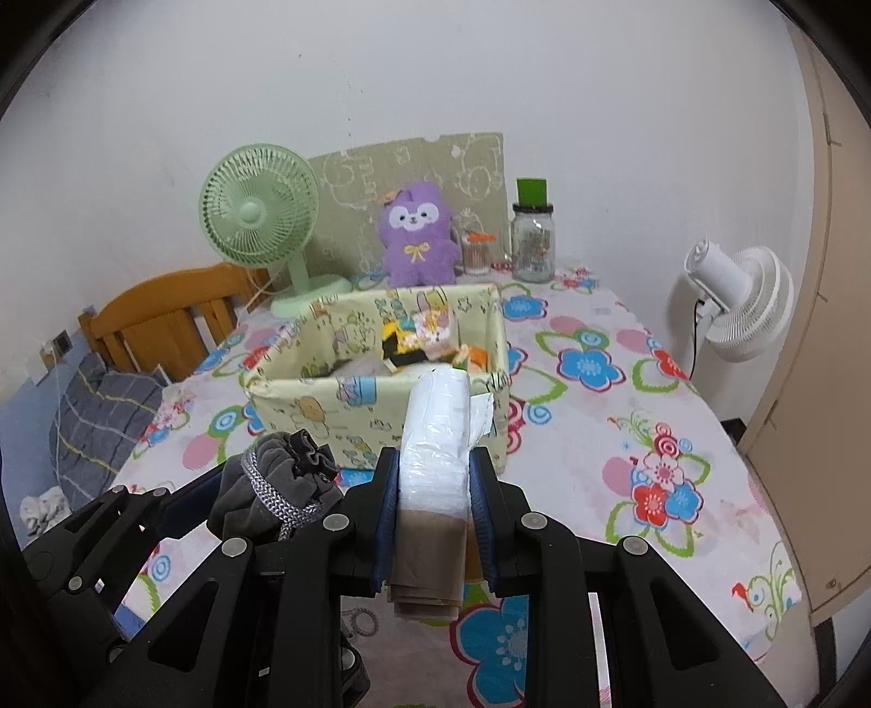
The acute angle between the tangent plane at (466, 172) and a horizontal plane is 89 deg.
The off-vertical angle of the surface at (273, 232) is 15 deg.
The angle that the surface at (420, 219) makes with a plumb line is 47 deg.
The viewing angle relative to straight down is 58 deg.
